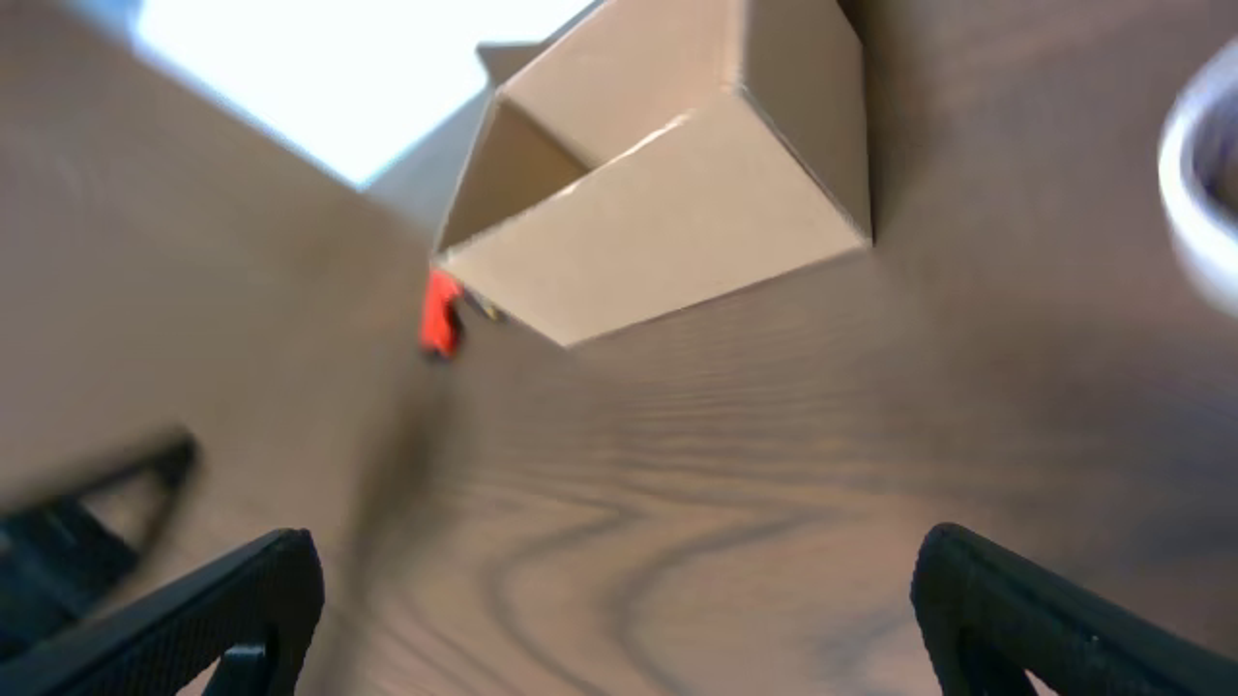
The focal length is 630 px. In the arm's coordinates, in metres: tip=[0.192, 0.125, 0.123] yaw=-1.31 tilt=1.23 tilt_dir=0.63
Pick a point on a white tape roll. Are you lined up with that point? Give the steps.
White tape roll: at (1202, 126)
Going straight down, the gripper lands at: (964, 683)
Error right in the picture ≈ 0.112 m
Error up in the picture ≈ 0.124 m
Picture right, in the arm's axes = (cos(yaw), sin(yaw)) = (cos(-1.31), sin(-1.31)) = (0.258, -0.966)
Picture up, in the arm's axes = (-sin(yaw), cos(yaw)) = (0.966, 0.258)
Move = error right * picture right + error up * picture up = 0.112 * (0.258, -0.966) + 0.124 * (0.966, 0.258) = (0.149, -0.076) m
Goal = tip + move = (0.192, 0.125) + (0.149, -0.076) = (0.341, 0.049) m
Distance to move = sqrt(0.149^2 + (-0.076)^2) = 0.167 m
Lined up (within 0.02 m)? 0.167 >= 0.02, so no
